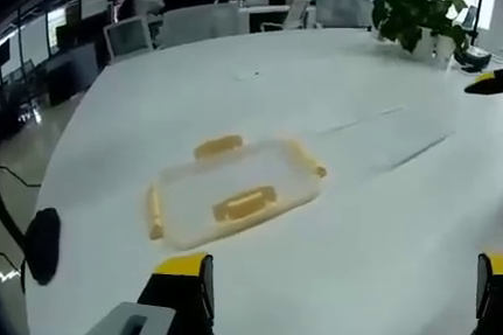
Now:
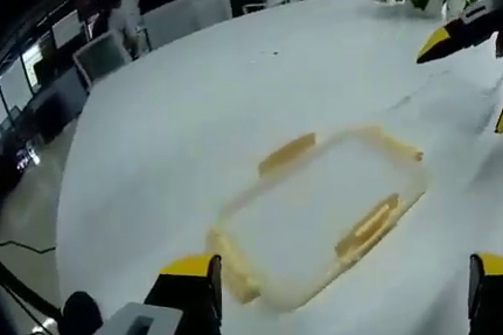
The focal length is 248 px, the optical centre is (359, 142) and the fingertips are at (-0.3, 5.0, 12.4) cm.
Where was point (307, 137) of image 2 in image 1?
[233, 138]
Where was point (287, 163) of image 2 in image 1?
[217, 155]
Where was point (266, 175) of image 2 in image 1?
[201, 160]
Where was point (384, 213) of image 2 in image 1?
[257, 199]
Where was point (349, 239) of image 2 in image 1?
[223, 208]
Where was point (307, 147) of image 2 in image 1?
[235, 146]
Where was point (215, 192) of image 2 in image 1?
[163, 164]
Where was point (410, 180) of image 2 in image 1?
[304, 188]
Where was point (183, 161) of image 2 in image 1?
[154, 140]
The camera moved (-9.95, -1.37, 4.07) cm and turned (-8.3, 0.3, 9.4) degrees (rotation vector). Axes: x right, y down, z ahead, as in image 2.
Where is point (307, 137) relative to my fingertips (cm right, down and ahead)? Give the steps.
In image 1: (233, 138)
Lens distortion: too large to triangulate
Depth by eye ~ 21.5 cm
Right of the camera = (x - centre x) * depth / focal length = (307 - 359) * 21.5 / 248 = -4.5 cm
Down from the camera = (y - centre y) * depth / focal length = (137 - 142) * 21.5 / 248 = -0.4 cm
From the fingertips = (right, down, depth) - fingertips = (-4.5, -0.4, 21.5) - (-0.3, 5.0, 12.4) = (-4.2, -5.4, 9.1) cm
Would closing now pinch that exact spot? no
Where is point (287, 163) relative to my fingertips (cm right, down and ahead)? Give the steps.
In image 1: (217, 155)
Lens distortion: too large to triangulate
Depth by eye ~ 21.5 cm
Right of the camera ~ -6.4 cm
Down from the camera ~ 2.0 cm
From the fingertips = (right, down, depth) - fingertips = (-6.4, 2.0, 21.5) - (-0.3, 5.0, 12.4) = (-6.1, -3.0, 9.1) cm
Would closing now pinch that exact spot? no
